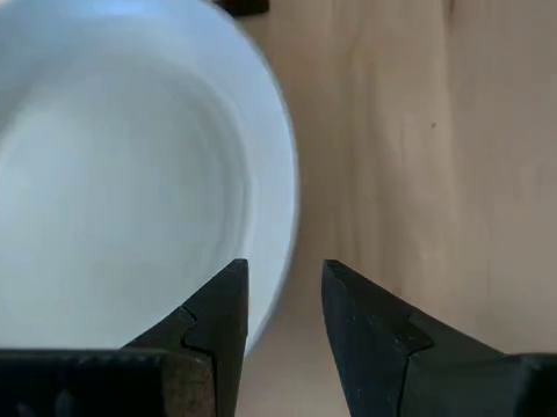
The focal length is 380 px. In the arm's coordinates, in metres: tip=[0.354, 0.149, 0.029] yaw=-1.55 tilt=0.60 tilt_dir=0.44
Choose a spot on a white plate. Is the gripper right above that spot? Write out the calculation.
White plate: pixel (88, 168)
Spot straight below the gripper: (308, 279)
Offset right in the image ~ -0.100 m
Offset up in the image ~ 0.051 m
Image right, in the arm's axes = (cos(yaw), sin(yaw)) = (cos(-1.55), sin(-1.55)) = (0.021, -1.000)
Image up, in the arm's axes = (-sin(yaw), cos(yaw)) = (1.000, 0.021)
Move = offset right * image right + offset up * image up = -0.100 * (0.021, -1.000) + 0.051 * (1.000, 0.021) = (0.049, 0.101) m
Goal = tip + move = (0.354, 0.149) + (0.049, 0.101) = (0.403, 0.250) m
Length of the move = sqrt(0.049**2 + 0.101**2) = 0.112 m
Lined up (within 0.02 m)? 0.112 >= 0.02, so no
